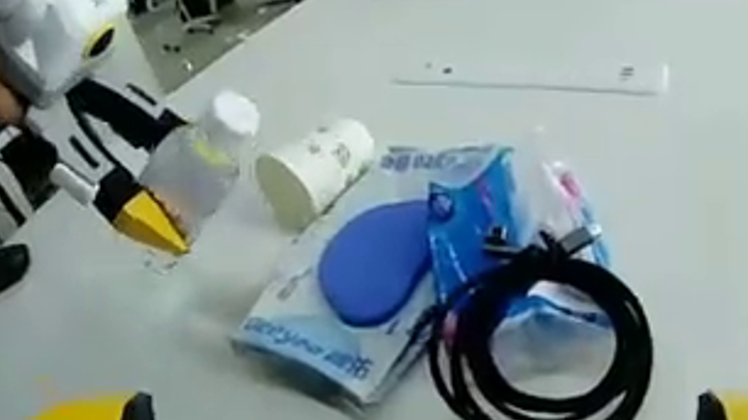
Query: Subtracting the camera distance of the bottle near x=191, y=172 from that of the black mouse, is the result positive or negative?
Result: positive
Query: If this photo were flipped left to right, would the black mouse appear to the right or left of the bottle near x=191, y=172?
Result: right
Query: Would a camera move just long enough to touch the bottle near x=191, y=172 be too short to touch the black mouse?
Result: yes
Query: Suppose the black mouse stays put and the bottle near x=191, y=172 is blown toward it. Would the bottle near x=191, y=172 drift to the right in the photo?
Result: no
